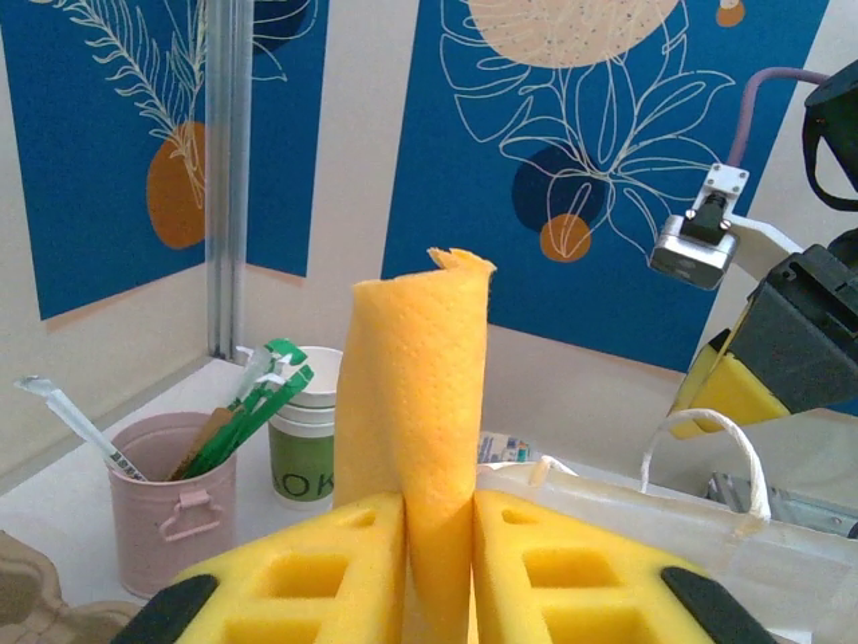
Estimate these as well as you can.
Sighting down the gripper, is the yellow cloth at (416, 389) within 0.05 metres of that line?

Yes

